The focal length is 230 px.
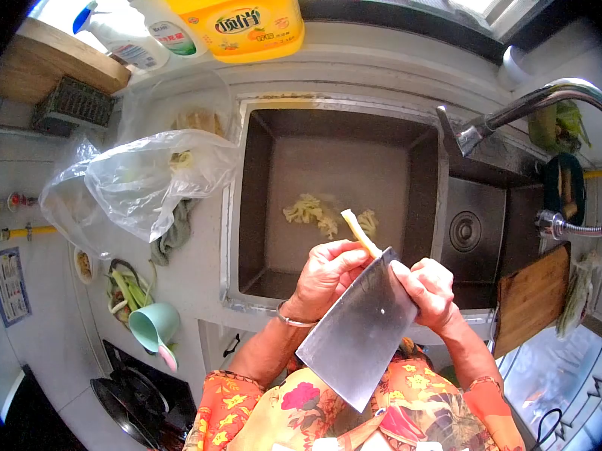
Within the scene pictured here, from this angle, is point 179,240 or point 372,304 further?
point 179,240

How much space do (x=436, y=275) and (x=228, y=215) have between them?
1.201 feet

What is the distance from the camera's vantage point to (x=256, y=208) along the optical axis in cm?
57.0

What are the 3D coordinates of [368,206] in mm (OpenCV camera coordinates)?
(165, -47, 553)

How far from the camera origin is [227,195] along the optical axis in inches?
16.81

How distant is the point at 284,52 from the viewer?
0.969ft

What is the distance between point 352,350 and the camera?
156 mm

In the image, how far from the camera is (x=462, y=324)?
25.9cm

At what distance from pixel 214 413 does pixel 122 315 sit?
45.4cm

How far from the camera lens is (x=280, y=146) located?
1.837ft

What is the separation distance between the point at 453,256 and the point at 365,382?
537 millimetres

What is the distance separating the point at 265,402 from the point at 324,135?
54.4cm

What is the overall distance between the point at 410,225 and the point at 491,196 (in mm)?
289

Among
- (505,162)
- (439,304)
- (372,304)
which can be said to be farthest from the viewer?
(505,162)

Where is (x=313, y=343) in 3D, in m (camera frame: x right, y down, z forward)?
(0.008, 0.082, 0.146)

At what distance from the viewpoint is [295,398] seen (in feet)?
0.634

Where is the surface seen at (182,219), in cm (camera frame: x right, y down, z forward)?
(-23.5, -1.3, 42.2)

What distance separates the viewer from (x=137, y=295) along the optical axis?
1.529 ft

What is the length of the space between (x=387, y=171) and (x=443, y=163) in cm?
17.7

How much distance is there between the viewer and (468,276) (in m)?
0.524

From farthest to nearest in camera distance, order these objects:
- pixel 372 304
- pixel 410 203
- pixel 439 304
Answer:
pixel 410 203 → pixel 439 304 → pixel 372 304

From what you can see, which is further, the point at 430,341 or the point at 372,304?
the point at 430,341
